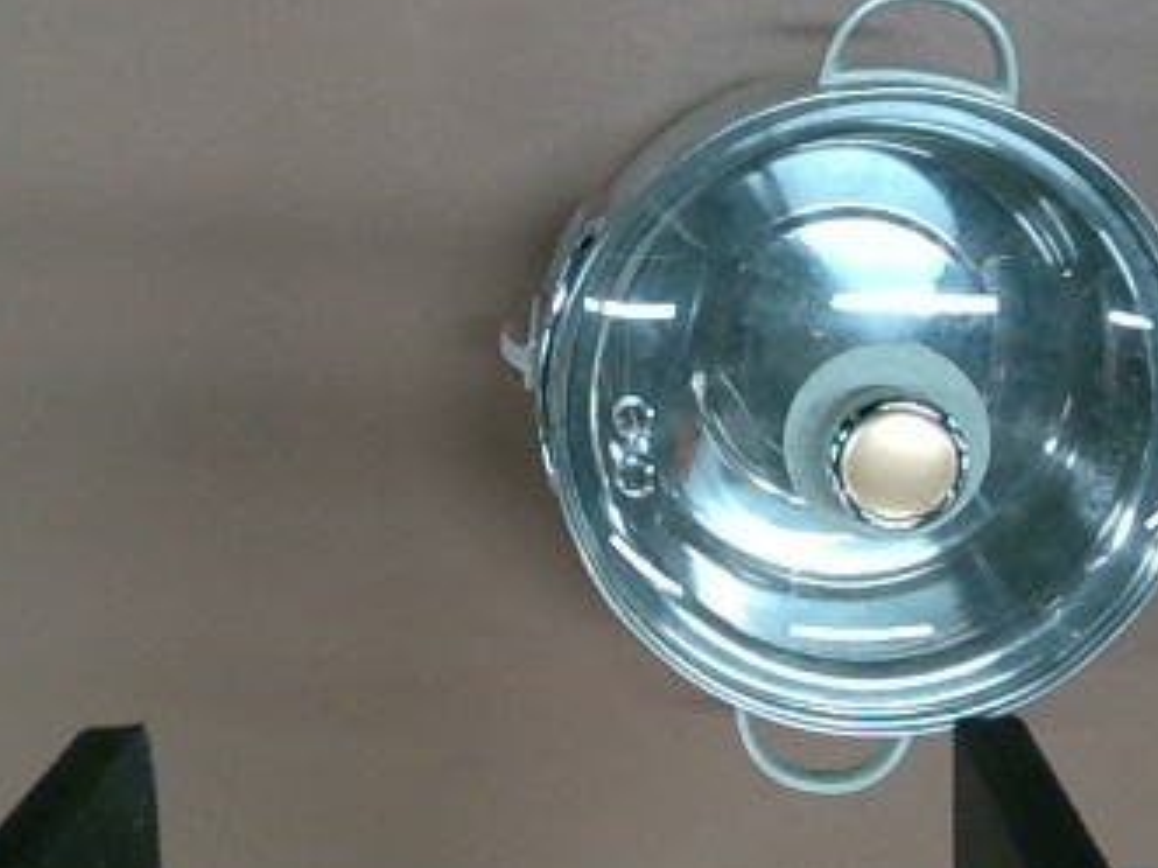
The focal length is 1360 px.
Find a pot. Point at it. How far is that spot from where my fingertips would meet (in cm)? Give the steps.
Where the fingertips would meet: pixel (556, 743), depth ~ 16.4 cm
Pot: pixel (865, 351), depth ~ 45.6 cm
Forward = object depth - fingertip depth = 45.6 - 16.4 = 29.2 cm
Right of the fingertips ~ 8.5 cm
Down from the fingertips ~ -2.6 cm
Total distance = sqrt(forward**2 + right**2 + down**2) = sqrt(29.2**2 + 8.5**2 + (-2.6)**2) = 30.5 cm
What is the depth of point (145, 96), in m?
0.614
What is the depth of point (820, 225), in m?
0.572
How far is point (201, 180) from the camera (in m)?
0.618
